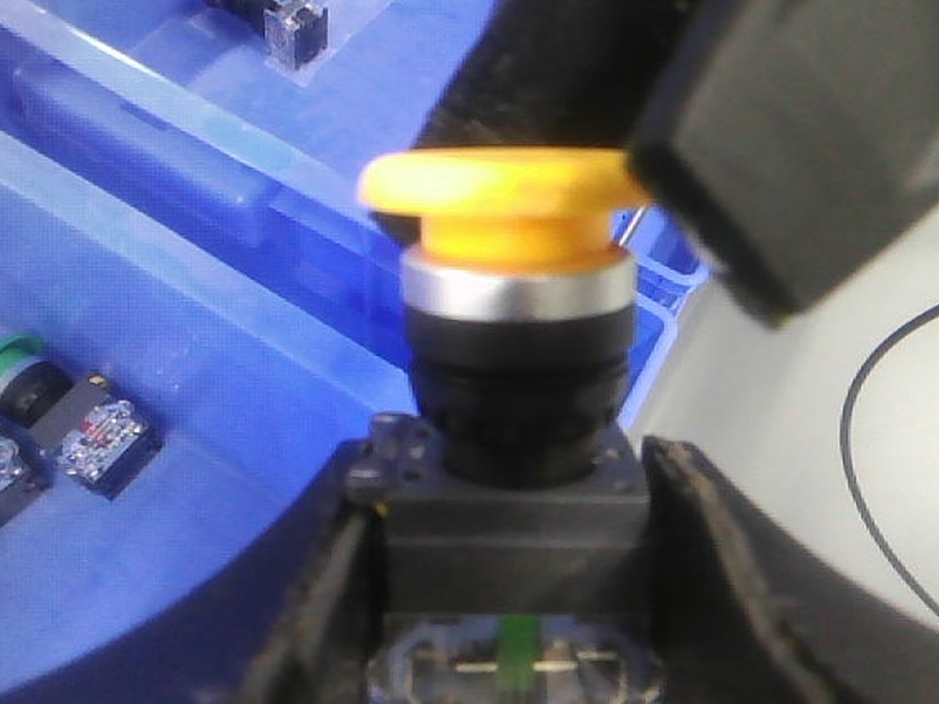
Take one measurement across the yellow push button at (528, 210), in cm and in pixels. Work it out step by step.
True size ≈ 2.6 cm
Edges: (380, 210), (613, 210)
Apparent size = 613 - 380 = 233 px
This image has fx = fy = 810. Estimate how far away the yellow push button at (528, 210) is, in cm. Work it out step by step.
Depth = focal length * true size / apparent size = 810 * 2.6 / 233 = 9.0 cm
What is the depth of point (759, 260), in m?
0.07
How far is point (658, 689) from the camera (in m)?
0.10
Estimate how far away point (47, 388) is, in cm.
35.6
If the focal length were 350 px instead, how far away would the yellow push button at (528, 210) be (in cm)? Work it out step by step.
Depth = focal length * true size / apparent size = 350 * 2.6 / 233 = 3.9 cm
